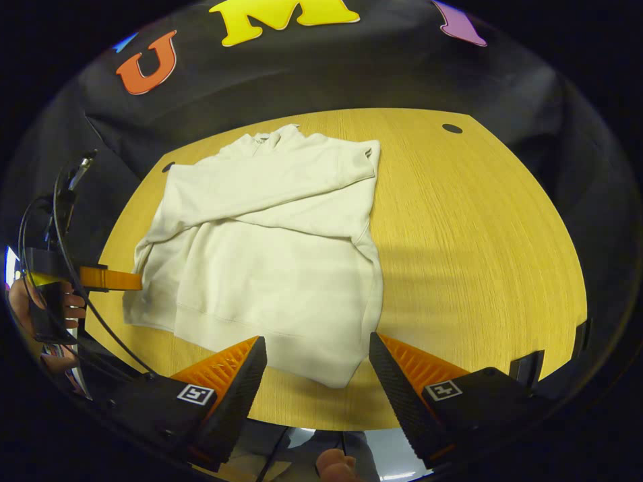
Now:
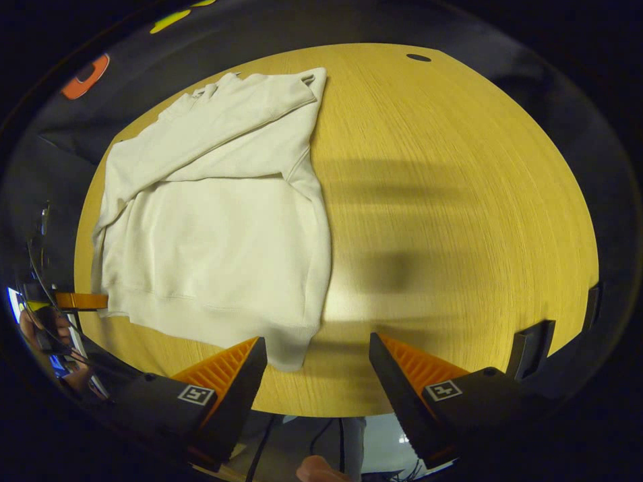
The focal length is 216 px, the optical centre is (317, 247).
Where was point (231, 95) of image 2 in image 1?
[296, 151]
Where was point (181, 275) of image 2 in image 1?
[246, 305]
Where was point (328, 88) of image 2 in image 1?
[380, 159]
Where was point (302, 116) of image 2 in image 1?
[365, 190]
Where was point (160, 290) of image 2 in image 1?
[221, 313]
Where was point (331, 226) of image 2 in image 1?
[383, 282]
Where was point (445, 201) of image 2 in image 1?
[464, 267]
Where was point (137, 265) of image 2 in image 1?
[195, 287]
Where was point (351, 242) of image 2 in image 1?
[396, 294]
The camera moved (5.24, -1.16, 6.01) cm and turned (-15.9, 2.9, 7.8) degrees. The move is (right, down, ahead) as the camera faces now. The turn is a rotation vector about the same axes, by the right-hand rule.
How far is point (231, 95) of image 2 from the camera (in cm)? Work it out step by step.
Same point in image 1: (296, 151)
Lens distortion: too large to triangulate
Depth by eye ≈ 26.4 cm
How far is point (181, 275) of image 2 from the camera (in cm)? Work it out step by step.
Same point in image 1: (246, 305)
Lens distortion: too large to triangulate
Depth by eye ≈ 19.6 cm
